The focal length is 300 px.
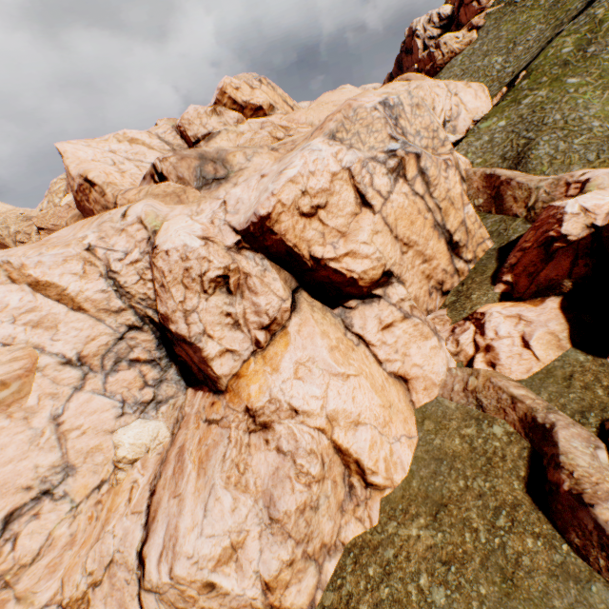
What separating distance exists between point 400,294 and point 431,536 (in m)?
12.7

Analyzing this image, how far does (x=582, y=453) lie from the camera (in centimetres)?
1240

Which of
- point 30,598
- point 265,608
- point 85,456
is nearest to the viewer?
point 265,608

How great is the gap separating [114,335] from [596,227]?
32650 mm

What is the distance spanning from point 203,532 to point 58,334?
16.5m

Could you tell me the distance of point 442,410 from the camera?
57.9 ft

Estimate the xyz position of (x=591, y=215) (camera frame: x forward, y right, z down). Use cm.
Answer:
(1903, 1793, -556)

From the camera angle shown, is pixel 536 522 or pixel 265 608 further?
pixel 265 608

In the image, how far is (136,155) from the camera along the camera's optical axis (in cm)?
3422

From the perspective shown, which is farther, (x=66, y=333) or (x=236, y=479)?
(x=66, y=333)

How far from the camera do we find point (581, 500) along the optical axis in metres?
11.1

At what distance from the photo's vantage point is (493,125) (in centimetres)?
3572

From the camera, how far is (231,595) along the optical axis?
42.8ft

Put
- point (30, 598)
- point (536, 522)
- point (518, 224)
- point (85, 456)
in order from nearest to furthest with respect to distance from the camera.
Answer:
point (536, 522), point (30, 598), point (85, 456), point (518, 224)

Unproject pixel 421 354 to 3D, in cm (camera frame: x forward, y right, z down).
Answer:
(1919, 735, 315)

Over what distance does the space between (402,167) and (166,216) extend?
17.5 metres

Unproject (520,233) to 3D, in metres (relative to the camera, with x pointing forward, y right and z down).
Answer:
(24.97, 17.67, -5.81)

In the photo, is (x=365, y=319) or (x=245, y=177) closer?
(x=365, y=319)

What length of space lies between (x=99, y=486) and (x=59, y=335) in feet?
34.4

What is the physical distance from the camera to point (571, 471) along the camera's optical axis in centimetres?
1196

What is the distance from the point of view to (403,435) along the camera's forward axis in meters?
16.9

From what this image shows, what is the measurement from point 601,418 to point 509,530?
665 centimetres

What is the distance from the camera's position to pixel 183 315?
19.2 m
